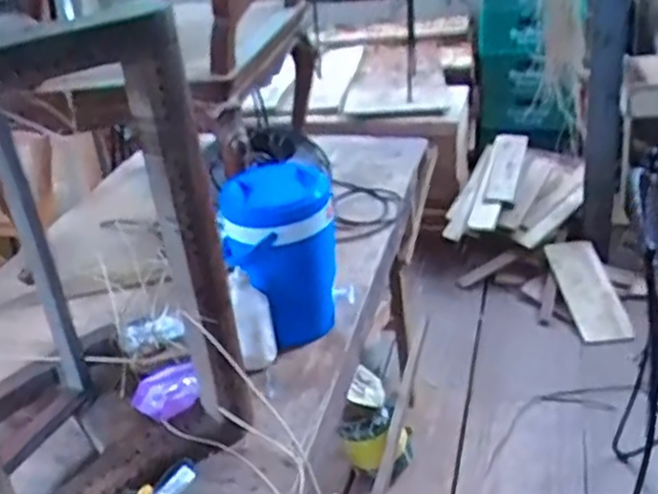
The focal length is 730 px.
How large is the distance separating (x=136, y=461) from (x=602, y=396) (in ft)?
4.277

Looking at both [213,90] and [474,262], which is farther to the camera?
[474,262]

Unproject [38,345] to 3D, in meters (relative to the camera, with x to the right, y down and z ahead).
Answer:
(-0.479, 0.163, 1.180)

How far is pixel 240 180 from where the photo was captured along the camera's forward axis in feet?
3.822

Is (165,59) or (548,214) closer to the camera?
(165,59)

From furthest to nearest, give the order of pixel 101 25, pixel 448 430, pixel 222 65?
1. pixel 448 430
2. pixel 222 65
3. pixel 101 25

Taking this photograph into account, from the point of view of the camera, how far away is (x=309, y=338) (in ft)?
3.812

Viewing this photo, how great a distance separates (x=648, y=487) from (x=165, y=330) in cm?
103.3

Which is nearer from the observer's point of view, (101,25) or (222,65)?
(101,25)

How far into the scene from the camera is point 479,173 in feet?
7.696

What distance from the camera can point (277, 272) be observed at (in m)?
1.111

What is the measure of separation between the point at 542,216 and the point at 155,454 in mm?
1701

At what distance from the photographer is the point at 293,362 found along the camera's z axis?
1.138m

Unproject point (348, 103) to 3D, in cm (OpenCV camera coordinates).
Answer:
(7.6, -55.0, 280.9)

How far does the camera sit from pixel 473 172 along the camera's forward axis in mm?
2337

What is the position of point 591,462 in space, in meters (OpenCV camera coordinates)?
(0.611, 0.500, 1.737)

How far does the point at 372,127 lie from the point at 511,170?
478 millimetres

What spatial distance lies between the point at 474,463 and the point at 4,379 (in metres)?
1.097

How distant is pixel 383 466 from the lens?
1602 mm

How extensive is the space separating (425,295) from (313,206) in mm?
1115

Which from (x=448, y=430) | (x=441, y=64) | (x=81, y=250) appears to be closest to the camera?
(x=81, y=250)

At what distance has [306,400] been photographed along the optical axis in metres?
1.058

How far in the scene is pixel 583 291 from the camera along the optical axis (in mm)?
2084
